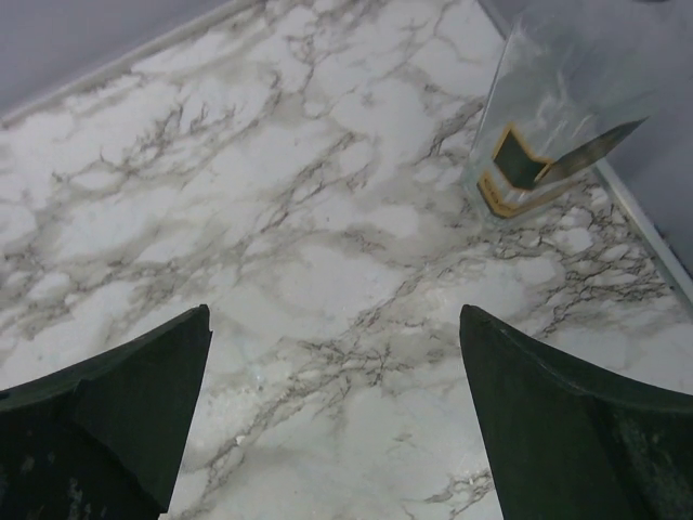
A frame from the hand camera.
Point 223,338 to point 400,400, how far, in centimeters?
It's about 16.1 cm.
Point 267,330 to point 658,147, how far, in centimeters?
It's about 36.8 cm.
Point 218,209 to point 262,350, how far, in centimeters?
It's about 13.9 cm.
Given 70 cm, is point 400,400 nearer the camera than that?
yes
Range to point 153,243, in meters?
0.400 m from the camera.
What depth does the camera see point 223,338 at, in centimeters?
Maybe 37.3 cm.
